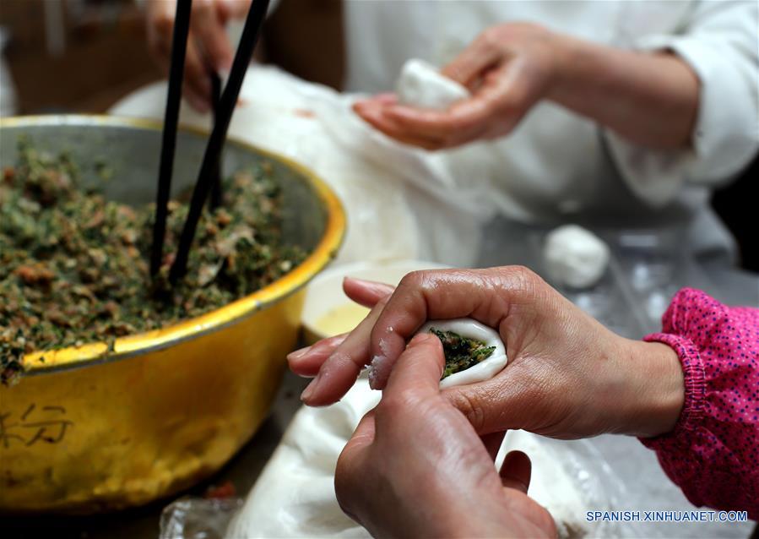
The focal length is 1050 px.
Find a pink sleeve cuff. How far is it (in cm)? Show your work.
Location: (690, 383)
Endpoints: (675, 438), (685, 337)
Size in the image = sqrt((685 - 675)**2 + (438 - 337)**2) = 101 px
Real size ~ 5.5 cm
Distance from the camera = focal length * real size / size in the image = 1050 * 5.5 / 101 = 57.2 cm
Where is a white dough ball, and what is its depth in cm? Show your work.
Location: (476, 334)
Endpoints: (447, 320), (494, 375)
Size in the image = sqrt((494 - 447)**2 + (375 - 320)**2) = 72 px
Real size ~ 3.5 cm
Distance from the camera = focal length * real size / size in the image = 1050 * 3.5 / 72 = 51.0 cm
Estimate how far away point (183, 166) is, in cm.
80.8
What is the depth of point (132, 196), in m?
0.822
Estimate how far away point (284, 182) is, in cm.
77.3
